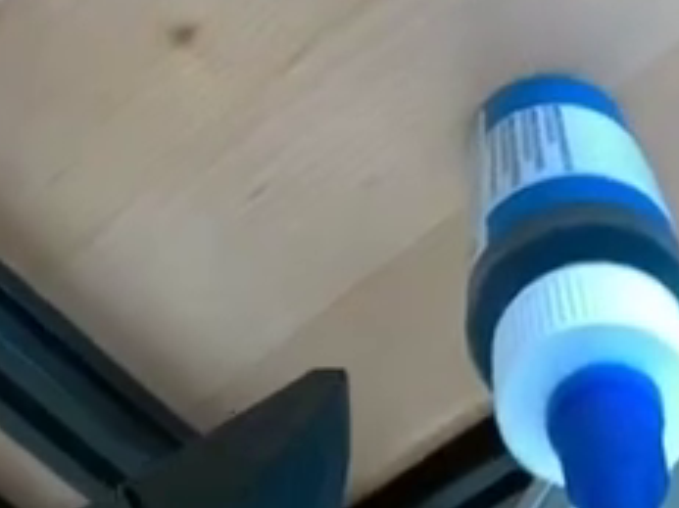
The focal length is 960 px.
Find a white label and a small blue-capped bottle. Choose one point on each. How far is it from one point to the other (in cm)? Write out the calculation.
White label: at (545, 145), depth ~ 15.9 cm
Small blue-capped bottle: at (583, 324), depth ~ 11.7 cm
Offset in the image plane ~ 2.7 cm
Depth offset = 15.9 - 11.7 = 4.2 cm
Total distance = sqrt(offset in the image plane**2 + depth offset**2) = sqrt(2.7**2 + 4.2**2) = 5.0 cm
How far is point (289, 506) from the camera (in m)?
0.083
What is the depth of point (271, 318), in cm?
22.2
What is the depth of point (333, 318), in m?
0.222
